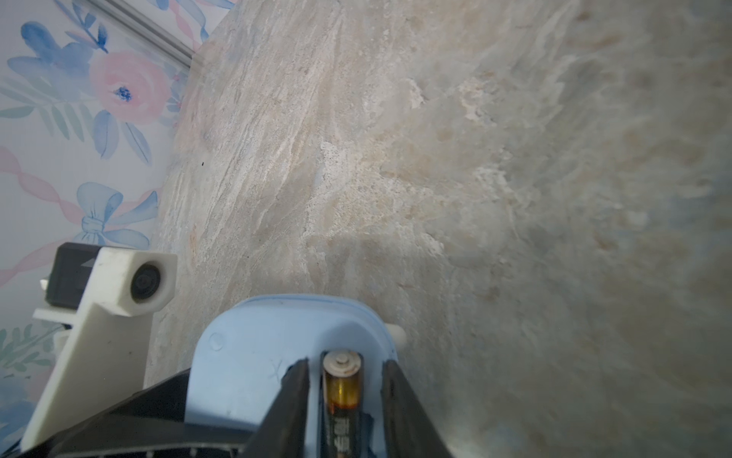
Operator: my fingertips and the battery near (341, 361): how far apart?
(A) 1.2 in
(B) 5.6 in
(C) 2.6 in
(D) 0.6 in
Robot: D
